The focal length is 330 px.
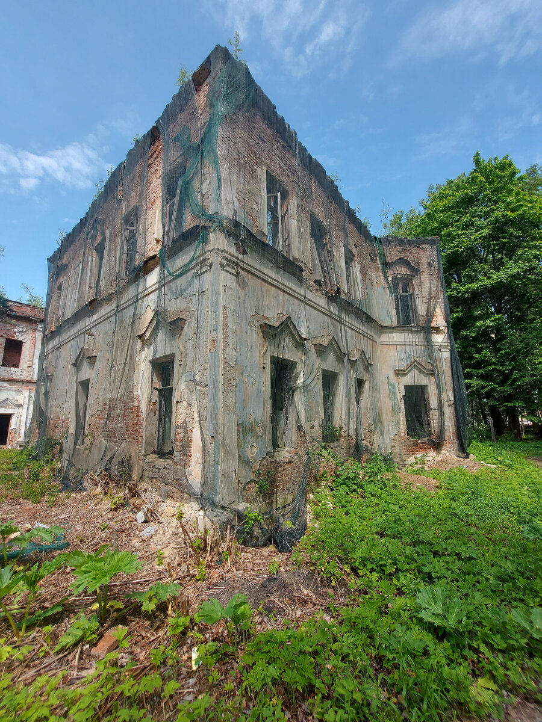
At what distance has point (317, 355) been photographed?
7.25 m

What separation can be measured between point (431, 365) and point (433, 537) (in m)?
8.29

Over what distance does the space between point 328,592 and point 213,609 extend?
50.2 inches

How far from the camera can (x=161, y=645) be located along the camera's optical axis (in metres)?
2.48

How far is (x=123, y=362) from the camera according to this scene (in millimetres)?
6828

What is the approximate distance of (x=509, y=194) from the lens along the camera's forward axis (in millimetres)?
13820

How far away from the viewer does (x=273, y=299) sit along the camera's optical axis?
5977 mm

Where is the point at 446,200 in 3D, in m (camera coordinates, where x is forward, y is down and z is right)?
(14.73, -7.22, 7.90)

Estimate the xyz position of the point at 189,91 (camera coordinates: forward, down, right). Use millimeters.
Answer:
(6254, -5161, -1559)

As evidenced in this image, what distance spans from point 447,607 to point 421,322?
10275mm

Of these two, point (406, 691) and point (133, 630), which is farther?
point (133, 630)

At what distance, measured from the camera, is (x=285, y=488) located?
5430 millimetres

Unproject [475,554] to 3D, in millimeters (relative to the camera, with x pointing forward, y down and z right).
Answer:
(3230, 1911, 2018)

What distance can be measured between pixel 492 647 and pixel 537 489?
5260mm

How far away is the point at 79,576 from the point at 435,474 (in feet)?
27.2

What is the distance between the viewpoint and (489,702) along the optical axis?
1.88m

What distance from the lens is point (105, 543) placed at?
4258mm

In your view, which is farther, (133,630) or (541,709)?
(133,630)

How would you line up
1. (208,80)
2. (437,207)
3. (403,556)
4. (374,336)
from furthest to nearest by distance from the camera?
(437,207) → (374,336) → (208,80) → (403,556)

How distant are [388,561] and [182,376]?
12.0ft

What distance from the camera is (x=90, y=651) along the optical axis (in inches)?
94.6

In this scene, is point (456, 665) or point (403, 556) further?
point (403, 556)

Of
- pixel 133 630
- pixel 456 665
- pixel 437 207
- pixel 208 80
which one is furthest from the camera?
pixel 437 207
